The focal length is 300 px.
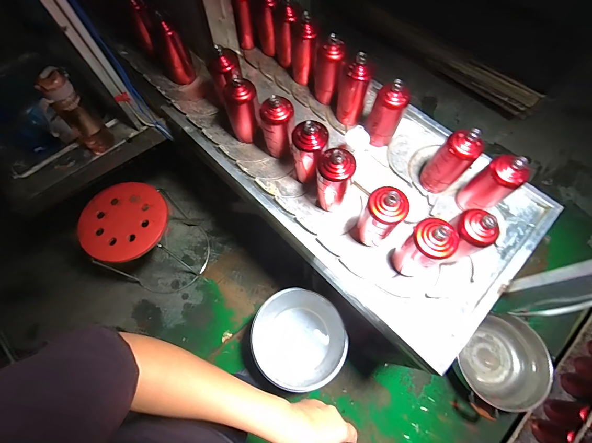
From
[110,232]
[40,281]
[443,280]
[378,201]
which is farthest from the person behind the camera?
[40,281]

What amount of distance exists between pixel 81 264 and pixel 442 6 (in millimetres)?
2586

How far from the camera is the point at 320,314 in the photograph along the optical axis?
126.4 cm

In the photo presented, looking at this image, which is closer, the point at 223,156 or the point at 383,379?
the point at 223,156

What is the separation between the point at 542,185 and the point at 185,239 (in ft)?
7.55

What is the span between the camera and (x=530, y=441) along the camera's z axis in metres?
1.05

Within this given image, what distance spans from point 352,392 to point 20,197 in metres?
1.32

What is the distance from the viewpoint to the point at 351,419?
1.18 meters

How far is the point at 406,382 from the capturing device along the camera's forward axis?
4.134 ft

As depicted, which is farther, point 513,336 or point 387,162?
point 513,336

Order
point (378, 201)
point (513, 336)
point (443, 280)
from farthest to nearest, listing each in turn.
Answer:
1. point (513, 336)
2. point (443, 280)
3. point (378, 201)

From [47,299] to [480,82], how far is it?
2.68 meters

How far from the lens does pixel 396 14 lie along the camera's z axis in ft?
6.27

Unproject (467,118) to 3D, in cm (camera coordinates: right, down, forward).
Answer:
(114.5, -69.1, 199.3)

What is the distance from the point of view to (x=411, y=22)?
1.93 metres

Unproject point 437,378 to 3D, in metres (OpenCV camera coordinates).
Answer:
(0.591, 0.657, 1.246)

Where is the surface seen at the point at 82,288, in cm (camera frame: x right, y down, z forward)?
(-112.5, 35.2, 157.3)

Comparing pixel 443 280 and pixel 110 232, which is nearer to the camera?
pixel 443 280

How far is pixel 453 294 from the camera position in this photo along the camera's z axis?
68.2 centimetres

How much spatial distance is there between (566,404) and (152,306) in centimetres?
172.1

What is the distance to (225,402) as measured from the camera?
34.3cm

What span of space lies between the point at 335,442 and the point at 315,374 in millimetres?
913

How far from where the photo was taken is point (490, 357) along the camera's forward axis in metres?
1.22
